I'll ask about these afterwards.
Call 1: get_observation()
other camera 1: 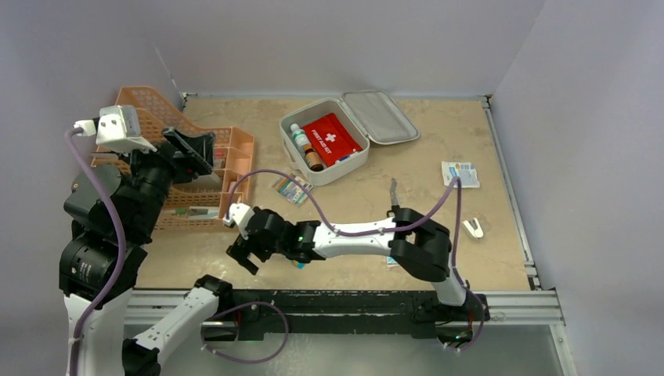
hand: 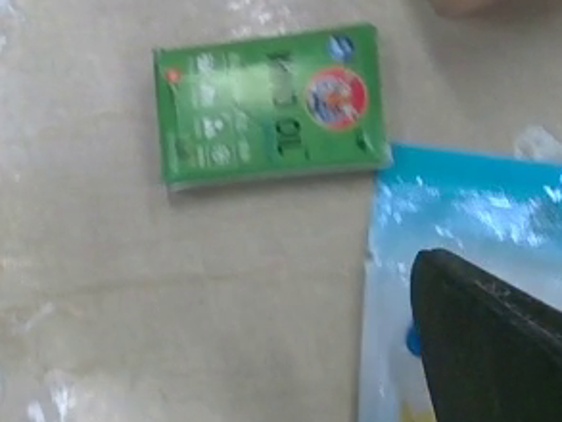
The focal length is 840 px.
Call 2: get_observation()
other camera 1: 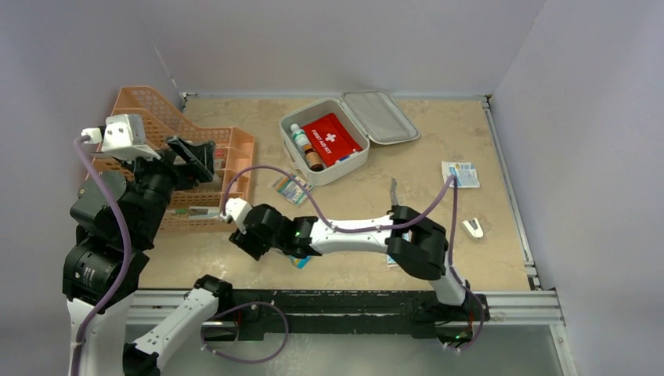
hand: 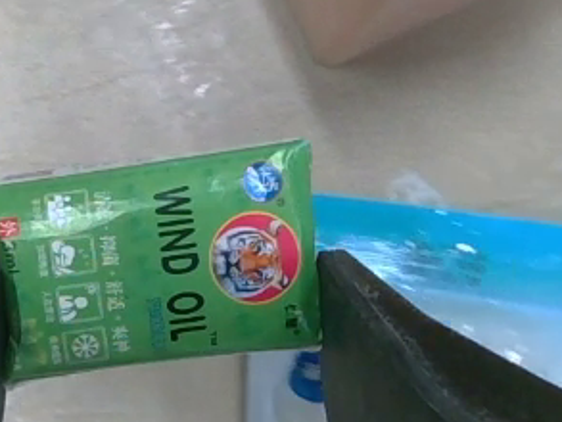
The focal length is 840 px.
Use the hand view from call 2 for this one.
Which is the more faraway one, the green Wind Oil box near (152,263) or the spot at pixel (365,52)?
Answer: spot at pixel (365,52)
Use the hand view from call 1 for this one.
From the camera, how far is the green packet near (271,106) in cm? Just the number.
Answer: 20.5
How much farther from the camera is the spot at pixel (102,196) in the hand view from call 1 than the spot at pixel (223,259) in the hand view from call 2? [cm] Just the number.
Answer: 8.8
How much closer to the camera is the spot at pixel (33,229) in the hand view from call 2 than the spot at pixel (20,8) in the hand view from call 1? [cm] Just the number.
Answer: 9.3
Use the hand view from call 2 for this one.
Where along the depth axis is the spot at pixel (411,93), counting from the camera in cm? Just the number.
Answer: 23.4
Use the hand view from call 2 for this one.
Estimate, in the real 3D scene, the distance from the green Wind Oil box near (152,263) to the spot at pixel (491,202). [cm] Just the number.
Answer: 12.8
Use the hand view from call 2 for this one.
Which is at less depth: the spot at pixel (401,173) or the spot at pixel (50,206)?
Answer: spot at pixel (50,206)
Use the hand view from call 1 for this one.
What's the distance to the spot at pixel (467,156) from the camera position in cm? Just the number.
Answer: 22.2
